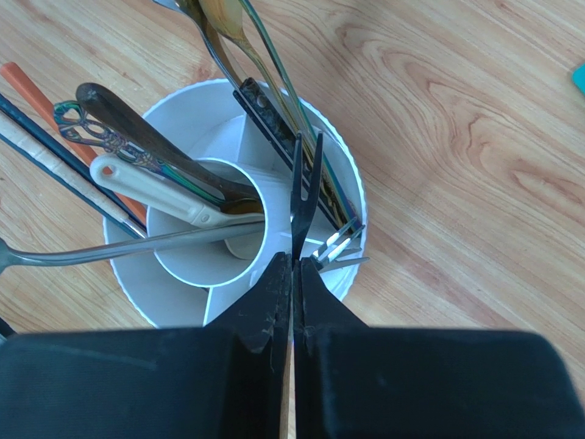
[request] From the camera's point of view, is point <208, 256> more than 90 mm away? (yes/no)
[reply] yes
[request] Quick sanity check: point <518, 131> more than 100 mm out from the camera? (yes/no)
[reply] yes
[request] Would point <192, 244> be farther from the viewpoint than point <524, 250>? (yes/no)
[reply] no
